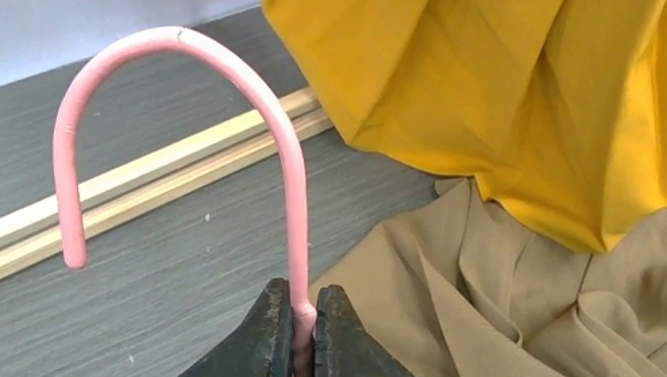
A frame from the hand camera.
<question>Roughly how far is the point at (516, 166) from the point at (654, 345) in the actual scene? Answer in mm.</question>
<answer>My estimate is 136 mm.</answer>
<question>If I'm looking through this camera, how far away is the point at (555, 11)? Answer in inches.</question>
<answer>11.5 in or so.</answer>
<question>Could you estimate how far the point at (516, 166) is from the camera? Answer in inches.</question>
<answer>15.5 in or so.</answer>
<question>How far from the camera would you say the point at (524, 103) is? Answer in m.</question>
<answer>Roughly 0.345 m.</answer>
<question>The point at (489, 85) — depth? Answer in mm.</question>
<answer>About 354 mm.</answer>
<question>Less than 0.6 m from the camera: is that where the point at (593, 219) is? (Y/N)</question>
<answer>Y.</answer>
